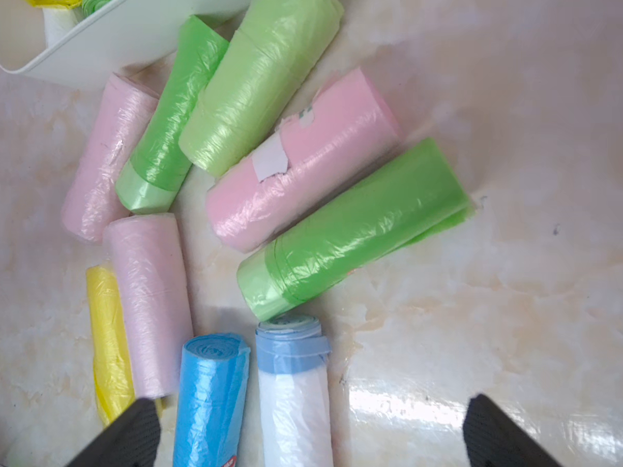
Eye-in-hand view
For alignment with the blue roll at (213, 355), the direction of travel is left.
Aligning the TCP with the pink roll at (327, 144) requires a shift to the right.
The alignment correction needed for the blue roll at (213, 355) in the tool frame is 7 centimeters to the left and 11 centimeters down.
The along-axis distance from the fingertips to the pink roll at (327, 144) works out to 13 centimeters.
